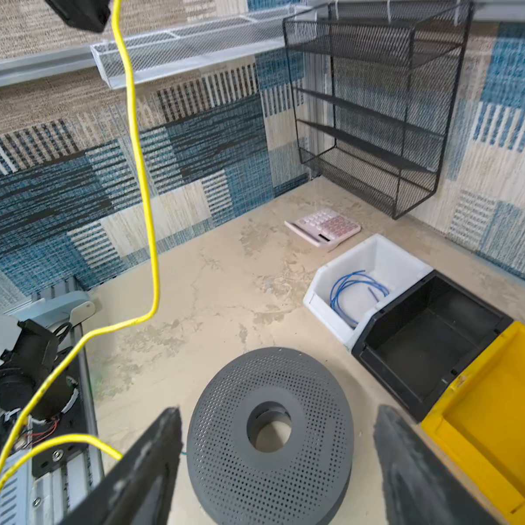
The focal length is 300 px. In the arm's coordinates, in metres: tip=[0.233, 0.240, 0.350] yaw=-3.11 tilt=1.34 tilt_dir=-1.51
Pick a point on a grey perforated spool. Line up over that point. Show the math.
Grey perforated spool: at (287, 485)
Where the gripper would land: below the picture
Offset right in the picture ≈ -0.018 m
Offset up in the picture ≈ 0.055 m
Picture right, in the arm's axes = (cos(yaw), sin(yaw)) = (cos(-3.11), sin(-3.11)) = (-1.000, -0.032)
Picture up, in the arm's axes = (-sin(yaw), cos(yaw)) = (0.032, -1.000)
Move = offset right × picture right + offset up × picture up = -0.018 × (-1.000, -0.032) + 0.055 × (0.032, -1.000) = (0.020, -0.054) m
Target = tip + move = (0.233, 0.240) + (0.020, -0.054) = (0.253, 0.186) m
Length of the move = √(0.020² + (-0.054)²) = 0.058 m
Lined up before the move (within 0.02 m)? 0.058 ≥ 0.02, so no
